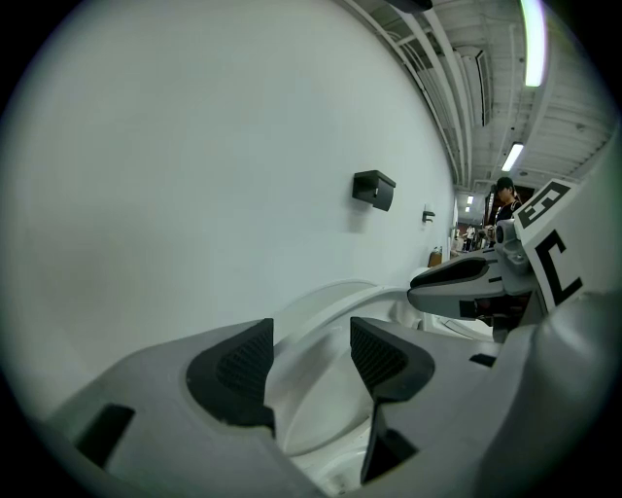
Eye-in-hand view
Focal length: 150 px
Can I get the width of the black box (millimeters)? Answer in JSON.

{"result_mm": 120}

